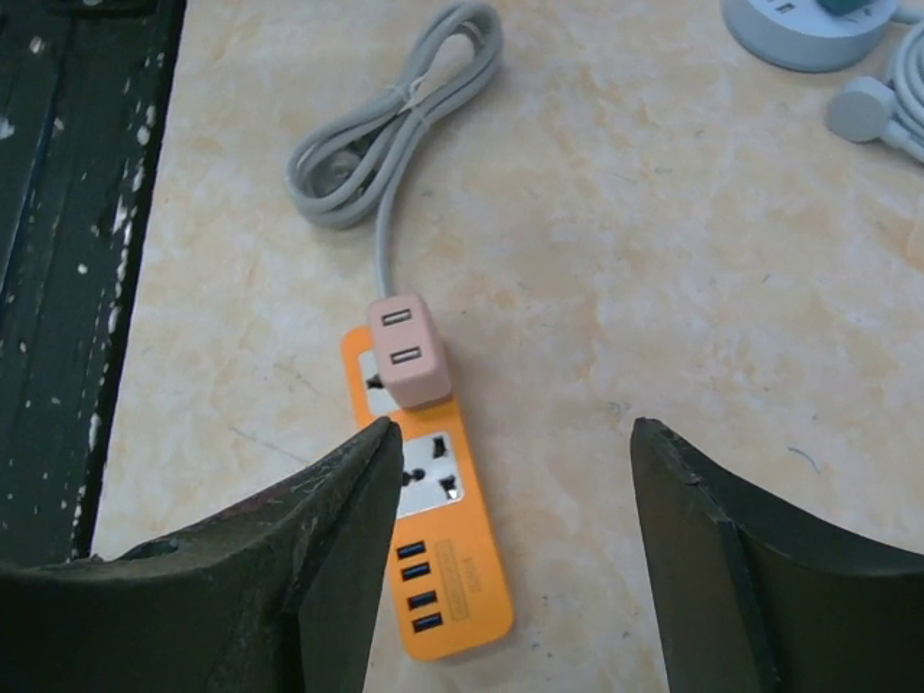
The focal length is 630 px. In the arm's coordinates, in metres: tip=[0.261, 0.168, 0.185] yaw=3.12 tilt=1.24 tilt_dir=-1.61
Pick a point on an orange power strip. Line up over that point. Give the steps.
Orange power strip: pixel (443, 563)
Going straight down, the gripper lands at: (510, 519)
Gap right in the picture ≈ -0.030 m
Gap up in the picture ≈ -0.023 m
Picture right, in the arm's axes = (cos(yaw), sin(yaw)) = (cos(3.12), sin(3.12)) = (-1.000, 0.022)
Picture up, in the arm's axes = (-sin(yaw), cos(yaw)) = (-0.022, -1.000)
Move = gap right × picture right + gap up × picture up = -0.030 × (-1.000, 0.022) + (-0.023) × (-0.022, -1.000) = (0.031, 0.022) m
Target = tip + move = (0.261, 0.168) + (0.031, 0.022) = (0.292, 0.190) m
Length of the move = √(0.031² + 0.022²) = 0.038 m
Lined up already (within 0.02 m)? 0.038 ≥ 0.02, so no
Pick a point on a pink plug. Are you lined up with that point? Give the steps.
Pink plug: pixel (410, 352)
Going straight down, the gripper lands at: (510, 519)
Gap right in the picture ≈ -0.043 m
Gap up in the picture ≈ 0.059 m
Picture right, in the arm's axes = (cos(yaw), sin(yaw)) = (cos(3.12), sin(3.12)) = (-1.000, 0.022)
Picture up, in the arm's axes = (-sin(yaw), cos(yaw)) = (-0.022, -1.000)
Move = gap right × picture right + gap up × picture up = -0.043 × (-1.000, 0.022) + 0.059 × (-0.022, -1.000) = (0.042, -0.060) m
Target = tip + move = (0.261, 0.168) + (0.042, -0.060) = (0.303, 0.108) m
Length of the move = √(0.042² + (-0.060)²) = 0.073 m
Lined up (within 0.02 m)? 0.073 ≥ 0.02, so no
